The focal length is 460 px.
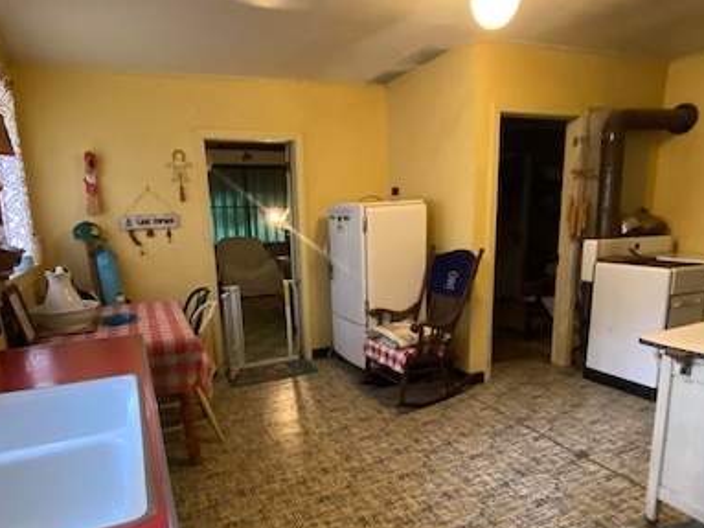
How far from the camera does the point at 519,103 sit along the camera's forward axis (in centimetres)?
345

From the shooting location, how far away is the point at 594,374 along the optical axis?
11.6 feet

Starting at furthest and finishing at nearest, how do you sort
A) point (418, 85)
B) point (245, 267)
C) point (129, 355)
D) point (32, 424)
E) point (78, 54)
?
point (245, 267) → point (418, 85) → point (78, 54) → point (129, 355) → point (32, 424)

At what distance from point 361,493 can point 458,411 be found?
1.14 m

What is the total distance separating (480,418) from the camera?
115 inches

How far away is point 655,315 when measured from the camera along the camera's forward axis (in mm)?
3183

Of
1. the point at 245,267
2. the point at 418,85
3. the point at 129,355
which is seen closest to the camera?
the point at 129,355

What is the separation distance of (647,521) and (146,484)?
6.78ft

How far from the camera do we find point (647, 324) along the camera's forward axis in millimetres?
3222

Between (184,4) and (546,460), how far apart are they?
3.04 m

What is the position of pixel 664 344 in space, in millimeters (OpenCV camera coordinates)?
(1162, 320, 1804)

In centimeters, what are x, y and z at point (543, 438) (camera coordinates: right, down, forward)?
(109, 103, 266)

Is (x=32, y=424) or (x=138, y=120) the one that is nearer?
(x=32, y=424)

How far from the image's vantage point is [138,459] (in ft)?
3.06

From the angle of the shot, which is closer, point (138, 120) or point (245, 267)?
point (138, 120)

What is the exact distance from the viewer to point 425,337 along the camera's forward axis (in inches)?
127

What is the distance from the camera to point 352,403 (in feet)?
10.4

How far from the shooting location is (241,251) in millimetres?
7075

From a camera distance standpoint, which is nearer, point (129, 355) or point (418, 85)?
point (129, 355)

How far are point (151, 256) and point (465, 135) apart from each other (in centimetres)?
254

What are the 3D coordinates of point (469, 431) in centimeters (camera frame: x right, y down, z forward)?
(70, 103, 275)

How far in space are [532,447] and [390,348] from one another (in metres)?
1.08

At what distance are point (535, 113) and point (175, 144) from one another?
269 cm
